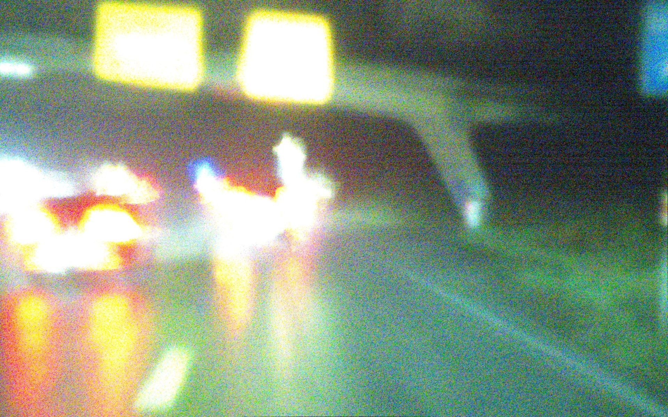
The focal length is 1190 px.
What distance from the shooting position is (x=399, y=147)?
153 ft

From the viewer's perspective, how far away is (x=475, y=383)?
9312 millimetres

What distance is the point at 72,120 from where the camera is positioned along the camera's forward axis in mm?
43639

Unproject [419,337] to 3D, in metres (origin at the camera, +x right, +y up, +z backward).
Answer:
(0.91, -1.38, -12.41)

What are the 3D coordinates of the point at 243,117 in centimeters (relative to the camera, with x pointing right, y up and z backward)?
(-341, 334, -4614)

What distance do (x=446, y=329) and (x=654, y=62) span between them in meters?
3.53

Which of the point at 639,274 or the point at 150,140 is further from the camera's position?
the point at 150,140

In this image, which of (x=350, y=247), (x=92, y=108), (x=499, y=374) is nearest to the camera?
(x=499, y=374)

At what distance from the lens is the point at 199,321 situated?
45.1 m

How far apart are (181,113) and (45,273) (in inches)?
1083

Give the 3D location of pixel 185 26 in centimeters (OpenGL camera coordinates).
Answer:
(-546, 661, -4454)

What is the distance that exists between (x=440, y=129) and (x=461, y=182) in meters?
2.74

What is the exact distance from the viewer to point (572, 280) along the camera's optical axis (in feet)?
60.3

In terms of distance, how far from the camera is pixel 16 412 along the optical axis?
26.3ft

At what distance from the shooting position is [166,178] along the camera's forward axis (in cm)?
4461

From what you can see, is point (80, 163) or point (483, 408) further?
point (80, 163)

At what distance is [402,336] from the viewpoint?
1240cm

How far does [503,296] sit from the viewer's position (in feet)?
55.0

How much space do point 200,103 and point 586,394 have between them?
37.0 meters

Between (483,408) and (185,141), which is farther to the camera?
(185,141)

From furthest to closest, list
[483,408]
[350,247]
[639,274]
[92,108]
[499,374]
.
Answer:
1. [350,247]
2. [92,108]
3. [639,274]
4. [499,374]
5. [483,408]

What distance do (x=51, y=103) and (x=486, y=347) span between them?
3429 cm

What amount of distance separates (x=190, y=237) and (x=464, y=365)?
35000 mm
